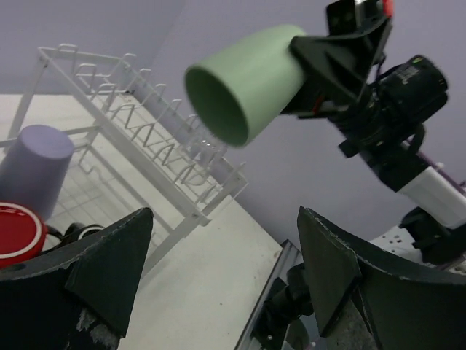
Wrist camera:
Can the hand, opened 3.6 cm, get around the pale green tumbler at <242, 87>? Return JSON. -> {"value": false}
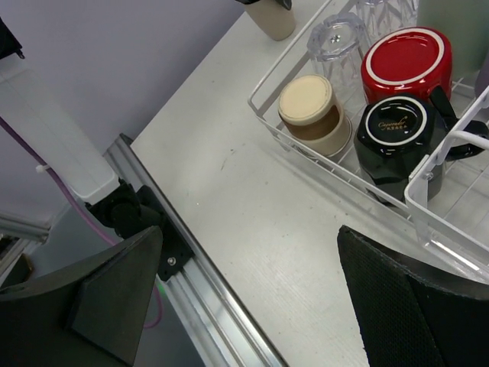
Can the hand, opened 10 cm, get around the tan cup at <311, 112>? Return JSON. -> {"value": true}
